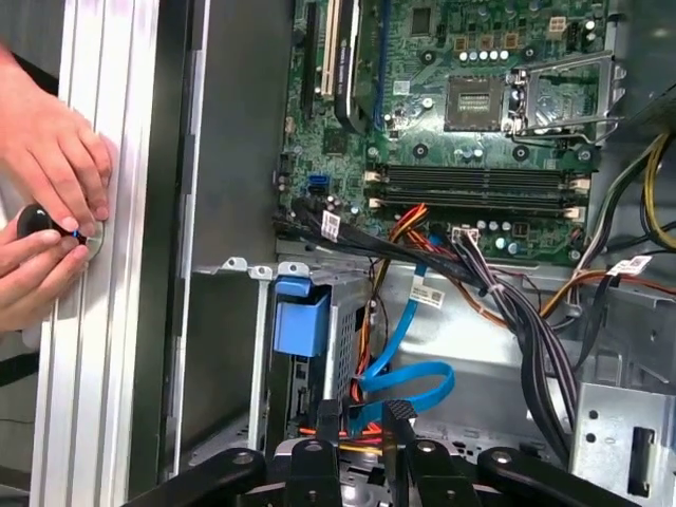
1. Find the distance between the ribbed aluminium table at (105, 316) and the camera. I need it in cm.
46 cm from the camera.
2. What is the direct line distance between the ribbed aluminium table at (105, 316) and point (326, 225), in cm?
I'd say 31 cm.
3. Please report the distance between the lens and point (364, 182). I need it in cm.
Close to 35 cm.
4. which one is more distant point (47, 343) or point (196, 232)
That's point (47, 343).
